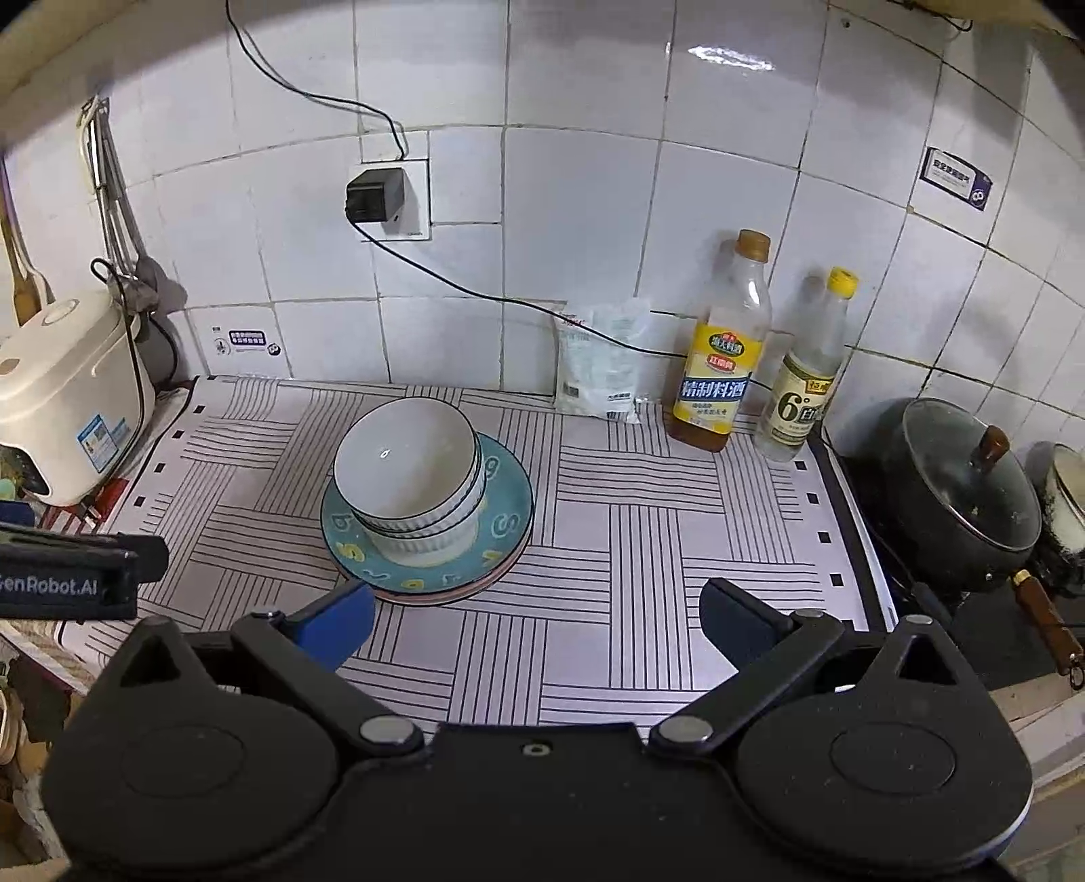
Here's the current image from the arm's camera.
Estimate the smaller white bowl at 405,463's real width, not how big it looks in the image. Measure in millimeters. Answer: 115 mm.
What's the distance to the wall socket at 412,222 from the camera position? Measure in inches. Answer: 19.0 in.
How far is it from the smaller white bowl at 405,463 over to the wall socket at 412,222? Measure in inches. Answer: 10.5 in.
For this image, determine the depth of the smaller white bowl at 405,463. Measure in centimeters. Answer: 40.1 cm.
